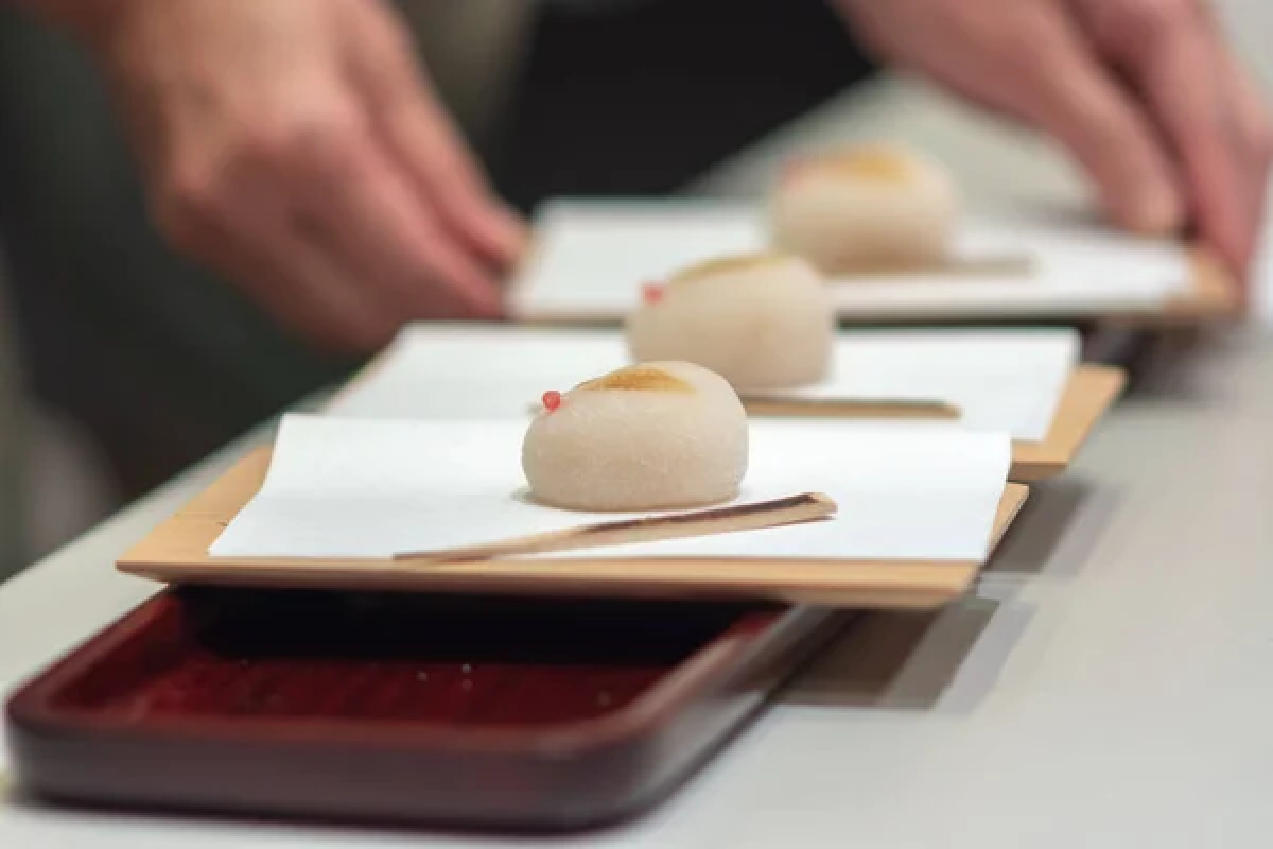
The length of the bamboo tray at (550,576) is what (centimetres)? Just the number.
17.3
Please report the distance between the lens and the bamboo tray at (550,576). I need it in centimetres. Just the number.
66.5
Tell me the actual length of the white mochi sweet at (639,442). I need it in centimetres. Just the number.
5.0
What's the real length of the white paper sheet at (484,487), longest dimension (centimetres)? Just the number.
17.4
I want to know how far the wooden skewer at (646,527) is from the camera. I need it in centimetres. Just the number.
69.4
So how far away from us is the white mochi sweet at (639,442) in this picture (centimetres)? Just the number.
71.7
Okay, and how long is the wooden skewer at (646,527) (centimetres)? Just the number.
9.5
